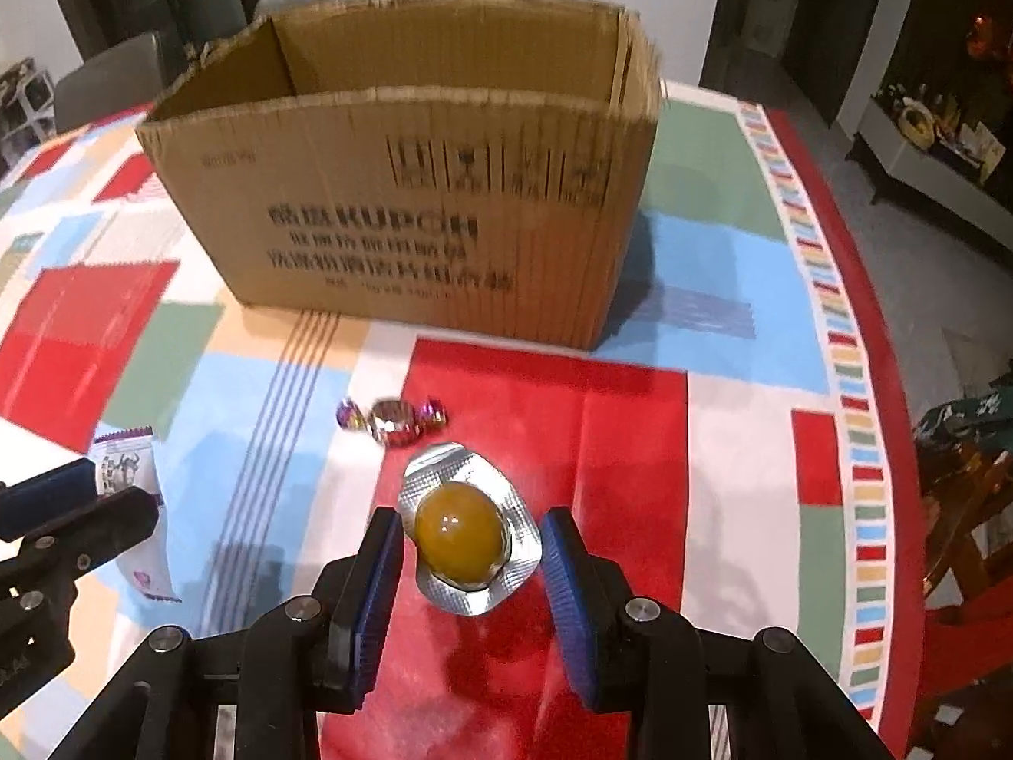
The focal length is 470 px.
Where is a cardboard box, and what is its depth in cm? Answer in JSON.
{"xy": [424, 159], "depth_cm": 16.0}
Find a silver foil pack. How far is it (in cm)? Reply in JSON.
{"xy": [440, 464], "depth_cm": 12.6}
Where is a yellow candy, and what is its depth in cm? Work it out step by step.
Position in the image: (457, 523)
Endpoints: (418, 506), (502, 560)
Size in the image = sqrt((502 - 418)^2 + (560 - 506)^2) = 100 px
True size ≈ 2.5 cm
Distance from the camera = focal length * true size / size in the image = 470 * 2.5 / 100 = 11.8 cm
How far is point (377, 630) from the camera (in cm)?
8.5
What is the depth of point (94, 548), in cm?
10.1
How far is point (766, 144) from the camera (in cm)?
36.8
